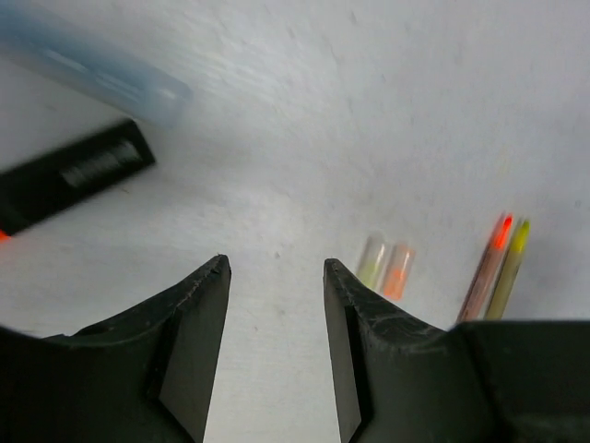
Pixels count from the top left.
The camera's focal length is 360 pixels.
Looking at this photo, what's the depth of the surface at column 295, row 26 in millimetres? A rough figure will do. Reply in plain English.

Its depth is about 178 mm.

Of the surface at column 39, row 259 and the surface at column 384, row 152, which one is farther from the camera? Reply in plain English.

the surface at column 384, row 152

Relative to the camera, is the surface at column 100, row 118 nearer than the surface at column 395, row 169?

Yep.

What's the depth of the surface at column 383, row 276 in this frame in millimetres? A rough figure will do. Reply in plain English.

262 mm.

